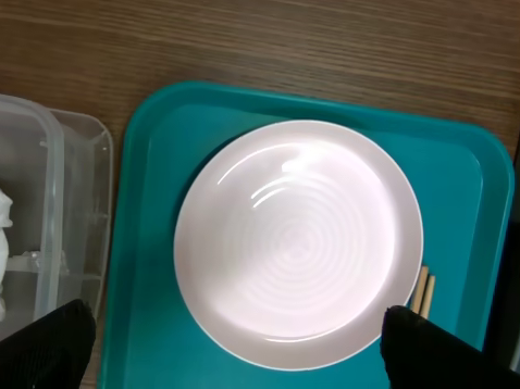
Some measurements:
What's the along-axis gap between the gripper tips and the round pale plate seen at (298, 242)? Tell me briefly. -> Still 15.8 cm.
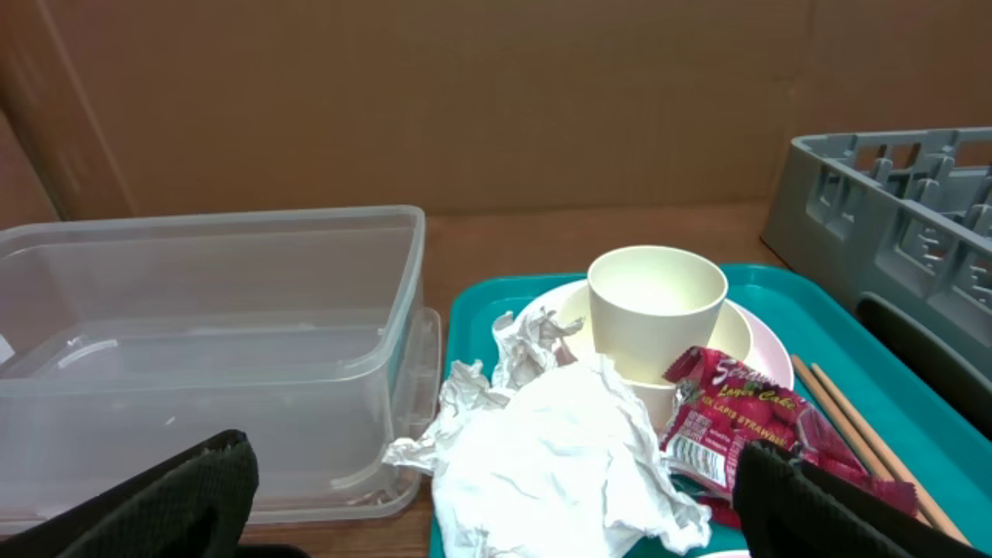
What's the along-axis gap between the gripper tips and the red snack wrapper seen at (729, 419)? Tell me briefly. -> Still 13.1 cm.
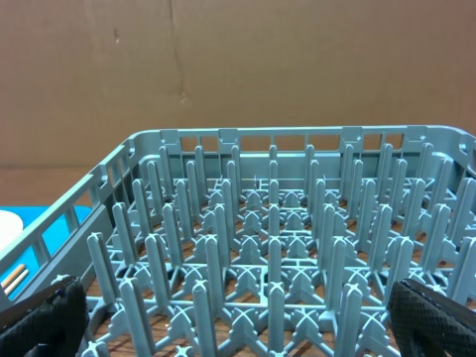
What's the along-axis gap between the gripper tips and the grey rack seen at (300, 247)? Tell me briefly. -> Still 22.9 cm.
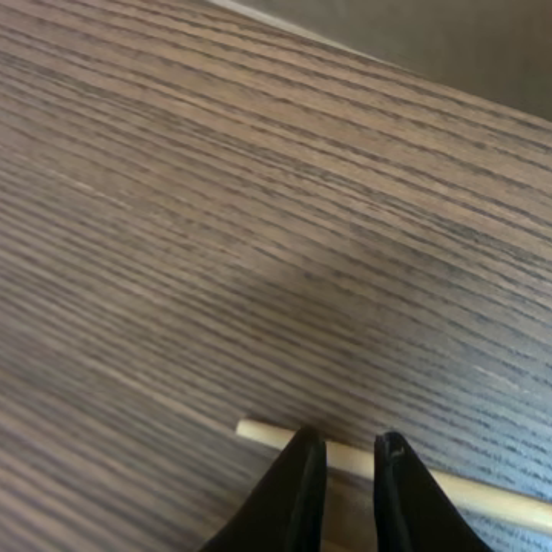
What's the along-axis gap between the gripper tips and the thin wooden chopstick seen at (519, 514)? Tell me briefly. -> Still 1.2 cm.
